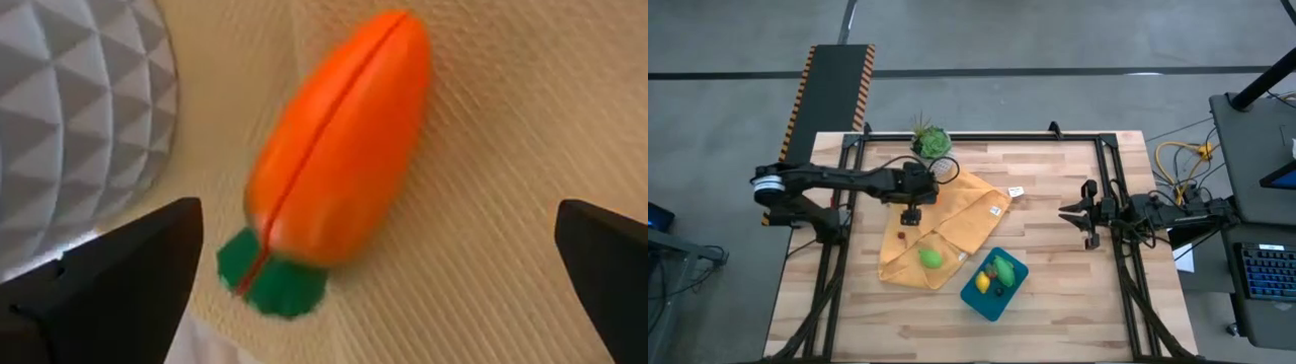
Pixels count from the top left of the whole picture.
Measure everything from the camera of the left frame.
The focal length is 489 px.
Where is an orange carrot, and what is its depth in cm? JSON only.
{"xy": [334, 159], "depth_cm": 13.3}
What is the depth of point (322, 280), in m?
0.16
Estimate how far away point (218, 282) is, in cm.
21.6
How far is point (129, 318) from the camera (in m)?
0.08
